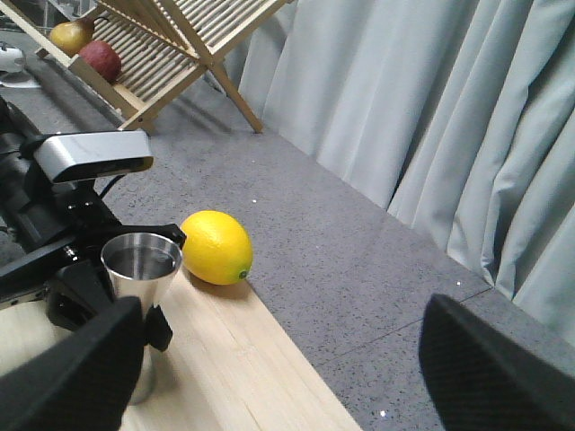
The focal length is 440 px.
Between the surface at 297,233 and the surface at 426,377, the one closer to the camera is the surface at 426,377.
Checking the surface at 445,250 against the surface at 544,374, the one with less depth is the surface at 544,374.
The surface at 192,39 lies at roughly 0.70 metres from the camera.
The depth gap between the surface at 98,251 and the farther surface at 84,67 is 0.38 metres.
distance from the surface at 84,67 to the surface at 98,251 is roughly 0.49 metres
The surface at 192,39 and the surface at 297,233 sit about 0.36 metres from each other.
